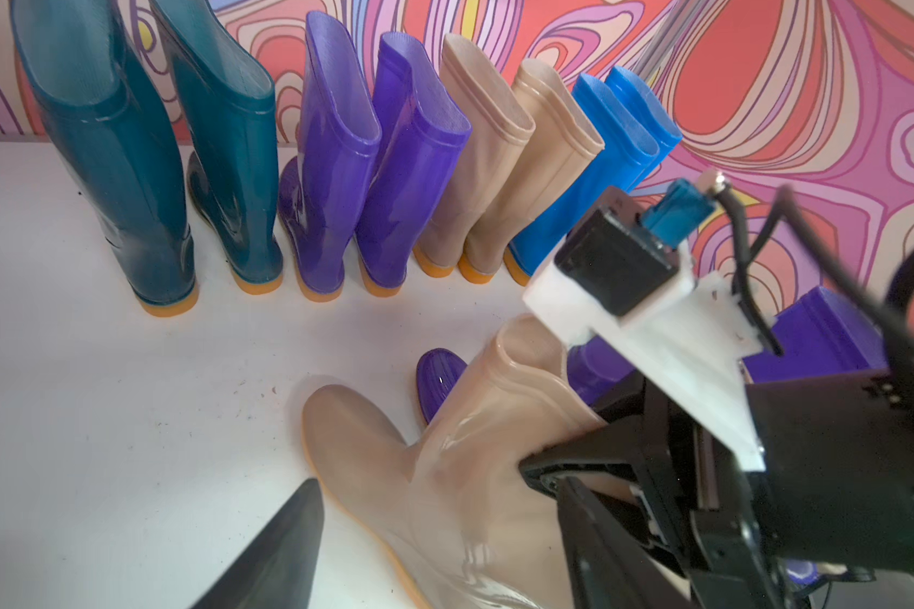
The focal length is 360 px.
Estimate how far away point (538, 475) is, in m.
0.197
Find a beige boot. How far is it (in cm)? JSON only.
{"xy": [479, 91], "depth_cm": 37.6}
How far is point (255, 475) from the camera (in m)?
0.365
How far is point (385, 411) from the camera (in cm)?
43.9
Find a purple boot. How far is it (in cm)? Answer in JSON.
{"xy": [324, 179], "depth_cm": 32.7}
